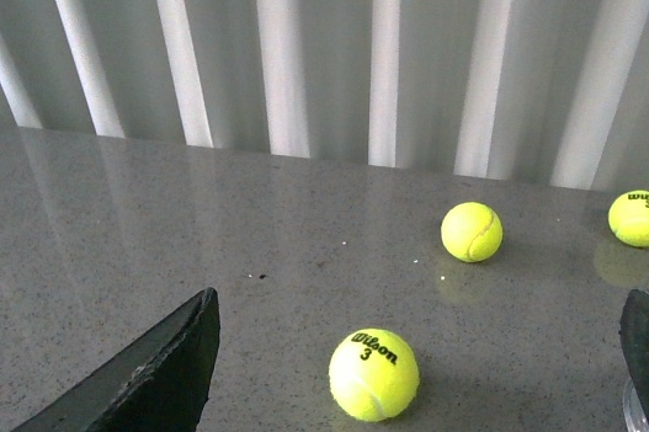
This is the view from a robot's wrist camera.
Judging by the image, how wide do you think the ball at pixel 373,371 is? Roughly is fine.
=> around 7 cm
